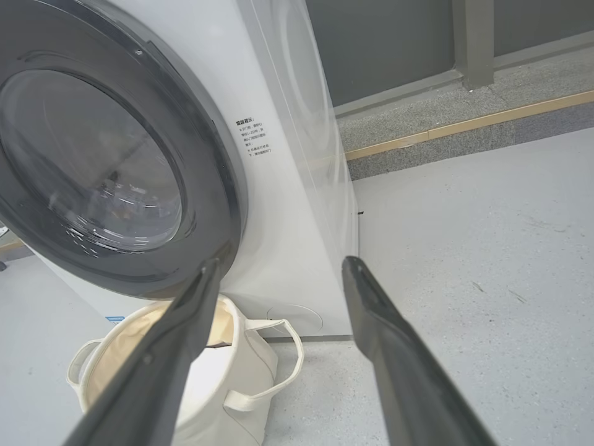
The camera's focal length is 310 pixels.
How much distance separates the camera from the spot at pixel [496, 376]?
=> 0.498 meters
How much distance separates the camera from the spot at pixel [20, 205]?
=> 0.495 meters
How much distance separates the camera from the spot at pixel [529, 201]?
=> 0.772 meters
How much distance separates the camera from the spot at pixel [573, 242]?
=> 0.644 meters
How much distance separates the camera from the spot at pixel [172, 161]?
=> 0.380 meters
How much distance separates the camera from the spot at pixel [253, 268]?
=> 0.520 meters
